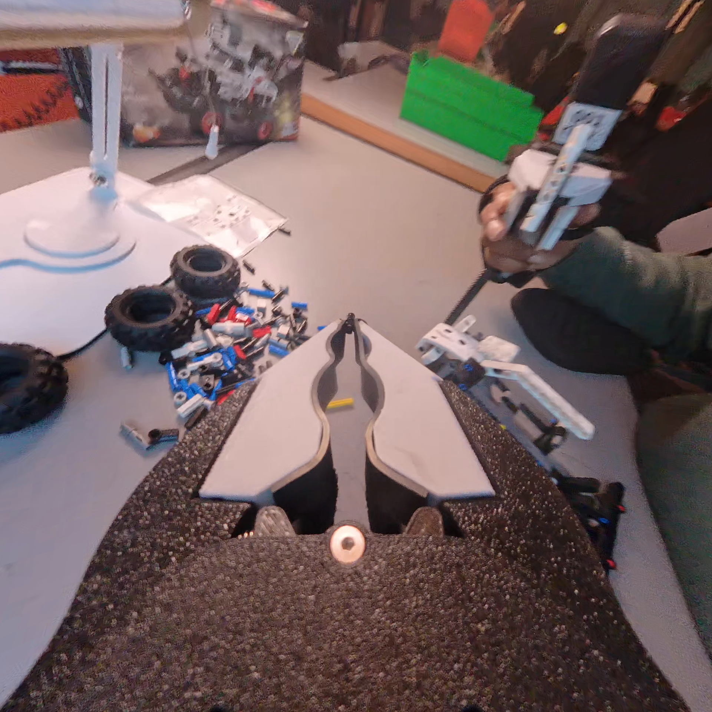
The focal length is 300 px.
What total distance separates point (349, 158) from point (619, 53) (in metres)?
0.40

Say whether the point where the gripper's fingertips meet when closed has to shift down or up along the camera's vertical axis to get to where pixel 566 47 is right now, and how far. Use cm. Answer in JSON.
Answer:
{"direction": "up", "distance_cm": 331.9}

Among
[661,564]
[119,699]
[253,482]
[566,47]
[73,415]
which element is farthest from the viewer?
[566,47]

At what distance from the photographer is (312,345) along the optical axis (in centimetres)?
11.5

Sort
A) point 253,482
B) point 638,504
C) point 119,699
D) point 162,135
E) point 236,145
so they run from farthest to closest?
1. point 236,145
2. point 162,135
3. point 638,504
4. point 253,482
5. point 119,699

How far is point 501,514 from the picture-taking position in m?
0.06

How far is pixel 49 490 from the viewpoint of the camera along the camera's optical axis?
160 mm

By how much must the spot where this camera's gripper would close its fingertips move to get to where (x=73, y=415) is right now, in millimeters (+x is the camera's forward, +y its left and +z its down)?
(32, 174, 51)

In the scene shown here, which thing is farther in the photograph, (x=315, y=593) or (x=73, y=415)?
(x=73, y=415)

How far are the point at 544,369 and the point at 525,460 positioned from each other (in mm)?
310

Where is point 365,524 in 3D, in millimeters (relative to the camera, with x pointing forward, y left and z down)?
(192, -6, 108)

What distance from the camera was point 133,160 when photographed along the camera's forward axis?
36.0 centimetres

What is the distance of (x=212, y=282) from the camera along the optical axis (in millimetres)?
250

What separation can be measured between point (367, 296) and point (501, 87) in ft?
2.55

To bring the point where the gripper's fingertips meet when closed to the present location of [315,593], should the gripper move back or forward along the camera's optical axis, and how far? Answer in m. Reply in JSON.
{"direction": "back", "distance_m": 0.106}

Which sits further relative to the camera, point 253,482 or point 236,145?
point 236,145

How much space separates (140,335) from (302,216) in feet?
0.85

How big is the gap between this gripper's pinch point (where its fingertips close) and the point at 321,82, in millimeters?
789

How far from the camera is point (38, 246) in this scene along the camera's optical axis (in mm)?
236

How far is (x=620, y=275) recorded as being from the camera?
0.34 metres

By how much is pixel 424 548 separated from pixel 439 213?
0.54 metres

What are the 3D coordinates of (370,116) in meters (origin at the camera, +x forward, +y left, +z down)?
(0.608, -0.030, -0.488)

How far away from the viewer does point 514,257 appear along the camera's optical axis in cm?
29.6

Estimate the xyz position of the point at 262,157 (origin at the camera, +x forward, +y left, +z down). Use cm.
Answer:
(45.2, 14.2, -30.0)

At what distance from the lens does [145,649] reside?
4.1cm

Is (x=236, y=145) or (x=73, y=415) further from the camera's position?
(x=236, y=145)

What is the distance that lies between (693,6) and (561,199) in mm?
6684
